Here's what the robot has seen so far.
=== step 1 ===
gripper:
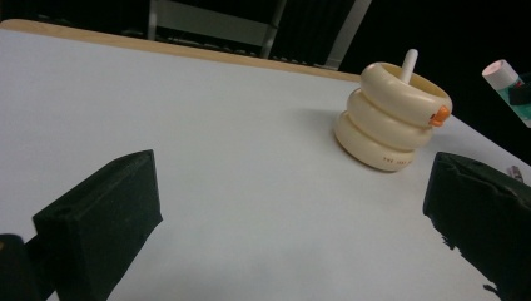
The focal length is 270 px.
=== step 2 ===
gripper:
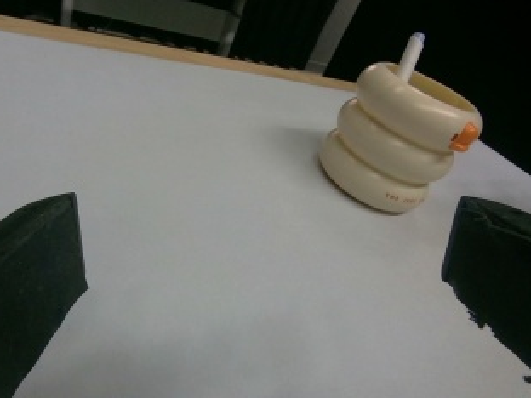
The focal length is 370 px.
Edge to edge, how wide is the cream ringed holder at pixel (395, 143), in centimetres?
Approximately 9.8cm.

